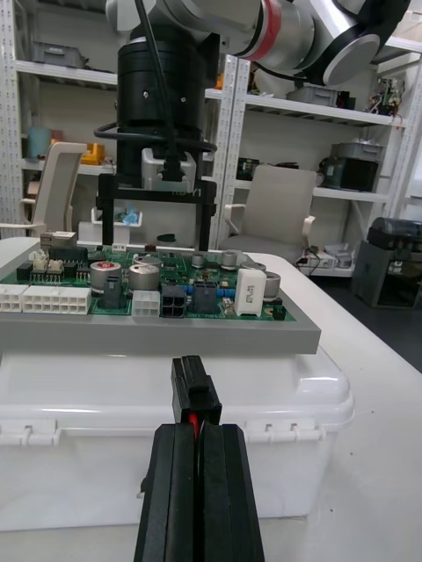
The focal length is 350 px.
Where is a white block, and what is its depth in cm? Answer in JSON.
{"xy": [251, 287], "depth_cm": 18.8}
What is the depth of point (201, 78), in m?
0.324
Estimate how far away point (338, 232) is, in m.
3.256
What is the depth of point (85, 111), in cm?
247.0
